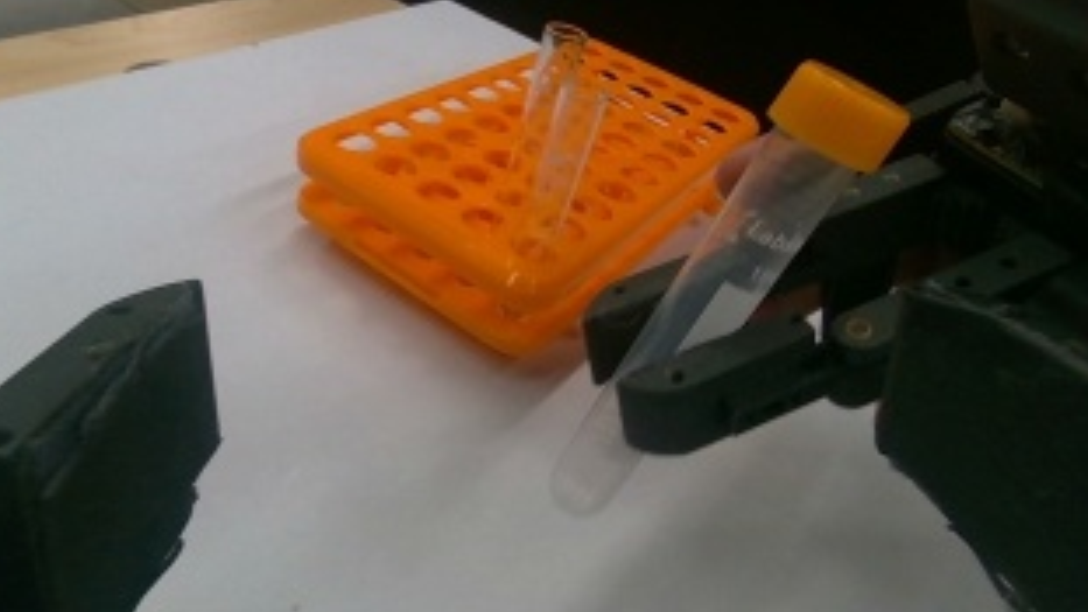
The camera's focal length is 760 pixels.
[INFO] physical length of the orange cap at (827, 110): 19 mm
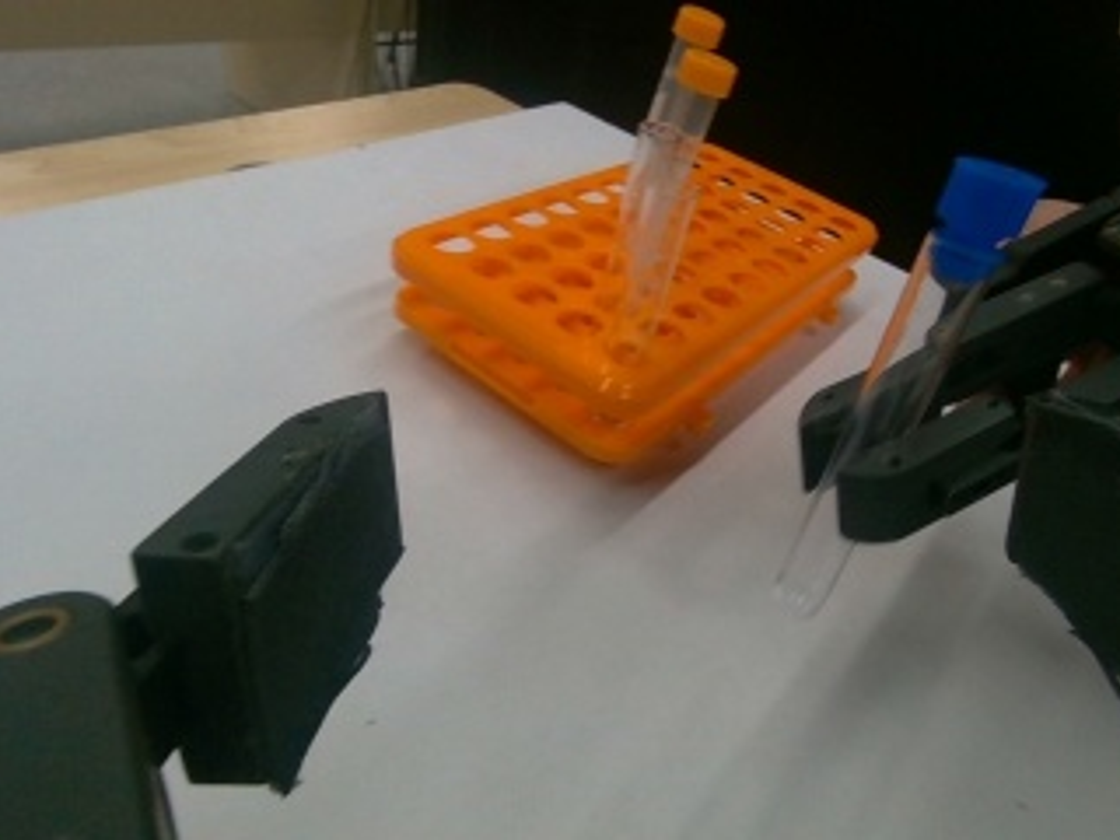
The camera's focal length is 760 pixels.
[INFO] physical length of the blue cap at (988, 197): 22 mm
